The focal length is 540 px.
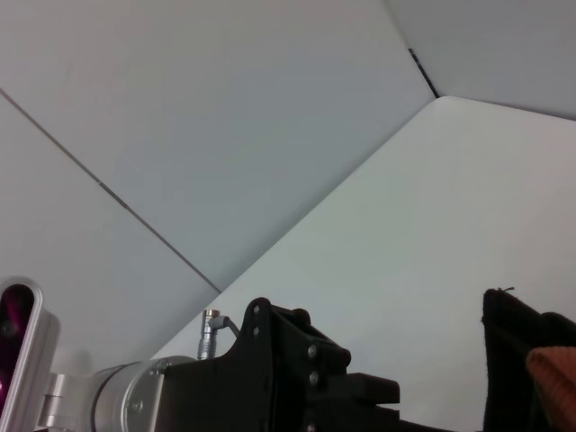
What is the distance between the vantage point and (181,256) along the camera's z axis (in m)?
0.711

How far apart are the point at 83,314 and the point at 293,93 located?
384 mm

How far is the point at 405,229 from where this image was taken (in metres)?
0.587

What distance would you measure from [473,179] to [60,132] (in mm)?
450

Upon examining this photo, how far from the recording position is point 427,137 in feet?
2.255

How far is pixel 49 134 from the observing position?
1.978 ft

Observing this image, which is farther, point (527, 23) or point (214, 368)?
point (527, 23)

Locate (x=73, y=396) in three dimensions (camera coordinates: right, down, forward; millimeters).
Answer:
(-116, 95, 290)

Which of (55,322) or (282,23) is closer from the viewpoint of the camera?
(55,322)

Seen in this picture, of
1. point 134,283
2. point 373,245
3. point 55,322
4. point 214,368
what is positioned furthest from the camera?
point 134,283

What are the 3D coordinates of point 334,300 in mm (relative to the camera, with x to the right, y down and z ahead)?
(43, 89, 580)

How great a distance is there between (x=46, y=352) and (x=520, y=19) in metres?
0.476

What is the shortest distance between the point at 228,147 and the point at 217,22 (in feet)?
0.479

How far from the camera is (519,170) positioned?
54.2 centimetres

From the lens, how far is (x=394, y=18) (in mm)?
694

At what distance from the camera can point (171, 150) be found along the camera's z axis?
0.657m

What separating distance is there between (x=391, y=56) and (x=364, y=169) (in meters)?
0.151

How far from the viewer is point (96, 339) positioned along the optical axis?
27.87 inches

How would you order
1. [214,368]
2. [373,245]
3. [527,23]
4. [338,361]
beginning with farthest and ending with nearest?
[373,245]
[527,23]
[214,368]
[338,361]

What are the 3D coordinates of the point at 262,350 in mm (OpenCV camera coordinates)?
(-13, 56, 228)

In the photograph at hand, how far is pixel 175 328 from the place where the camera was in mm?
743

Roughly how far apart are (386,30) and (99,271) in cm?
47.2

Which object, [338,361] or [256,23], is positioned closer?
[338,361]
